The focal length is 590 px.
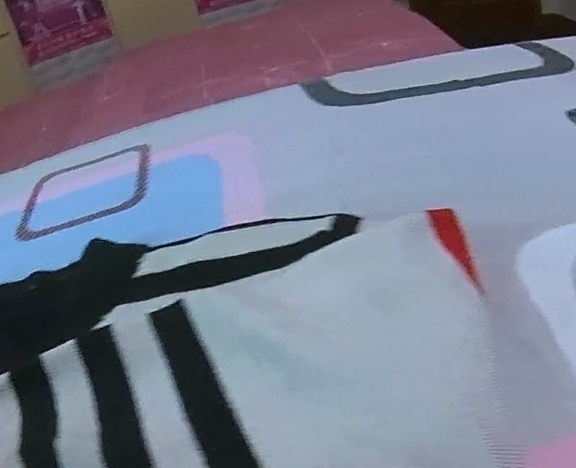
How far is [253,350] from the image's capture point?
265 mm

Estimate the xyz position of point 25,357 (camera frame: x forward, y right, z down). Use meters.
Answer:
(0.296, -0.142, 0.063)

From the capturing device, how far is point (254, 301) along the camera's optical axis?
0.292 m

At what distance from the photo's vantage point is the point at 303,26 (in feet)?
5.510

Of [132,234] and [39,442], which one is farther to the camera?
[132,234]

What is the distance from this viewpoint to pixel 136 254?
1.154ft

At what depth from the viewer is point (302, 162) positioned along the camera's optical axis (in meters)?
0.423

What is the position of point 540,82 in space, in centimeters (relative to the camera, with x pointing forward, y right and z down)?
(48.0, 21.8, -14.0)

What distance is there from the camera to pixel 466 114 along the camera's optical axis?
446mm

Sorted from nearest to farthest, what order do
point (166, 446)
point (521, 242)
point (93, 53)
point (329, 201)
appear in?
1. point (166, 446)
2. point (521, 242)
3. point (329, 201)
4. point (93, 53)

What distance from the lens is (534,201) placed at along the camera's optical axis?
33.3 cm

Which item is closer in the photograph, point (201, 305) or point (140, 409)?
point (140, 409)

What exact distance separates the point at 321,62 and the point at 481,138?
101.2 cm

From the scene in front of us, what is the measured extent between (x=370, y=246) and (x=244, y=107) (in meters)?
0.275

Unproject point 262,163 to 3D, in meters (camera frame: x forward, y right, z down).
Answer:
(0.434, -0.018, -0.051)

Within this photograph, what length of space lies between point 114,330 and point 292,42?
1383mm

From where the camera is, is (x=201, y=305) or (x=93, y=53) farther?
(x=93, y=53)

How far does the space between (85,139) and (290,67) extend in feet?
1.620

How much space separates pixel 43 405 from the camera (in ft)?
0.832

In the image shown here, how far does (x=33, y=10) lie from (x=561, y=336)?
2539 millimetres

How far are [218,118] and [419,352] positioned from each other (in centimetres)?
34.3

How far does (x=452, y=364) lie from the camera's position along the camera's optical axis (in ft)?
0.768

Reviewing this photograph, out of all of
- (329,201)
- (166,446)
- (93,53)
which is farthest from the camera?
(93,53)
